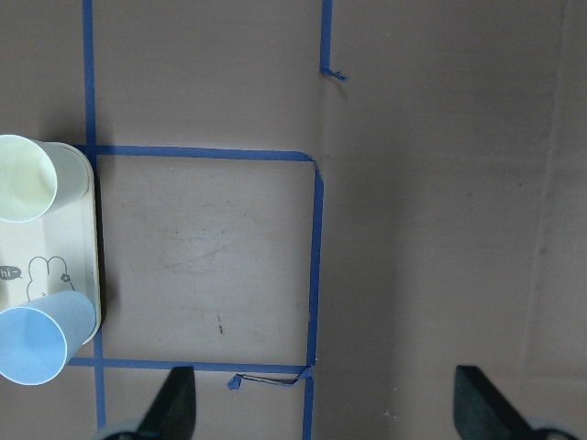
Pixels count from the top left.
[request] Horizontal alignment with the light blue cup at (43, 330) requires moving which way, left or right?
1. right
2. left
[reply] 2.
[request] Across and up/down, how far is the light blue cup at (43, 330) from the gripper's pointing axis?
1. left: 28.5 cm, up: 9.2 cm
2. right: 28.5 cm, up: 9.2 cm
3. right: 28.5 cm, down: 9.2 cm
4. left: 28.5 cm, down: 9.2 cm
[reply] 4.
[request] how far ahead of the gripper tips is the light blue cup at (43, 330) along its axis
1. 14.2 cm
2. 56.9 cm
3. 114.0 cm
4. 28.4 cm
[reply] 4.
